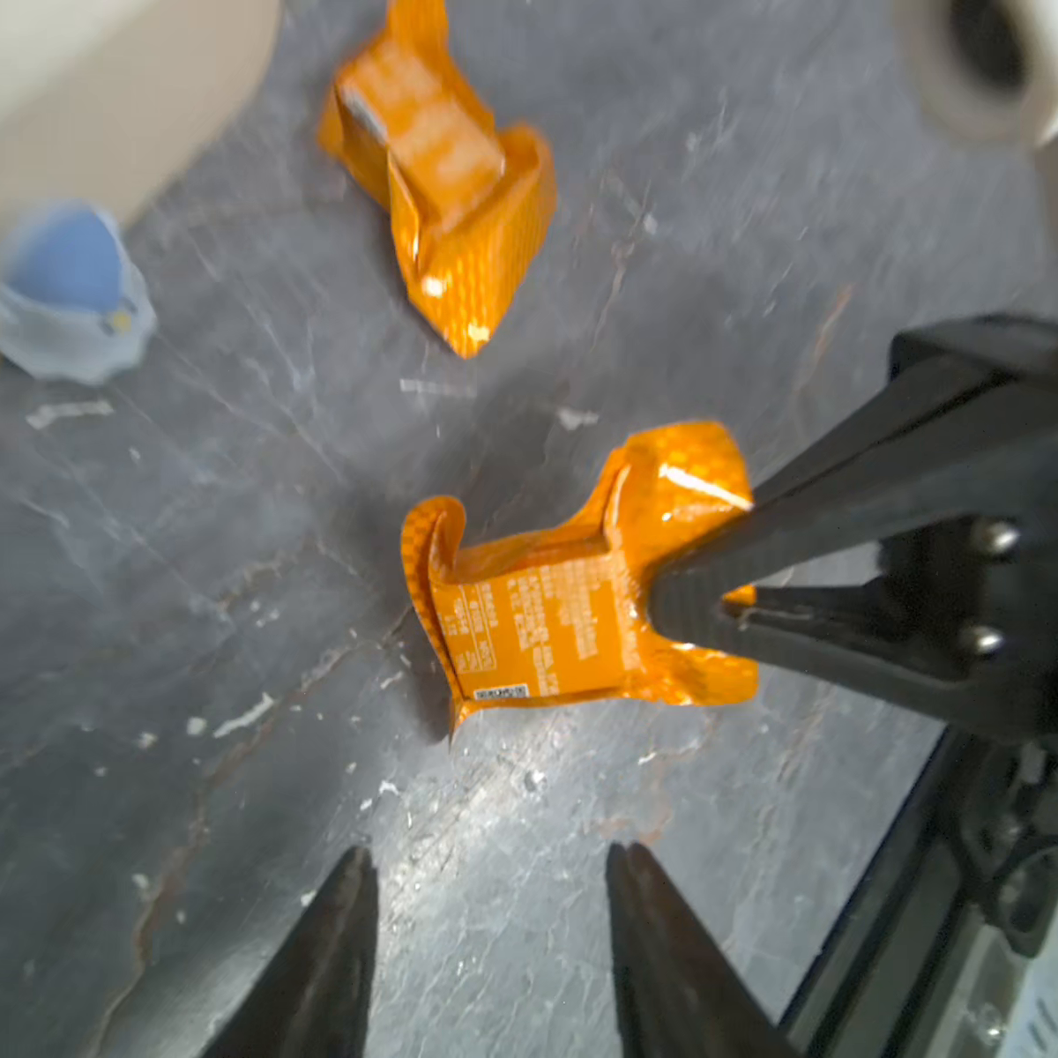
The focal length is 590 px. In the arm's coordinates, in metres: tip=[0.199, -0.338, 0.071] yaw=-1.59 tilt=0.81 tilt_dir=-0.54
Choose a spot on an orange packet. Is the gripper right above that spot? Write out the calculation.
Orange packet: pixel (459, 178)
Where the gripper would land: (381, 800)
Gap right in the image ≈ 0.010 m
Gap up in the image ≈ 0.154 m
Image right, in the arm's axes = (cos(yaw), sin(yaw)) = (cos(-1.59), sin(-1.59)) = (-0.019, -1.000)
Image up, in the arm's axes = (-sin(yaw), cos(yaw)) = (1.000, -0.019)
Move = gap right × image right + gap up × image up = 0.010 × (-0.019, -1.000) + 0.154 × (1.000, -0.019) = (0.154, -0.013) m
New position = tip + move = (0.199, -0.338) + (0.154, -0.013) = (0.353, -0.351) m
Distance to move = √(0.154² + (-0.013)²) = 0.155 m
Lined up (within 0.02 m)? 0.155 ≥ 0.02, so no
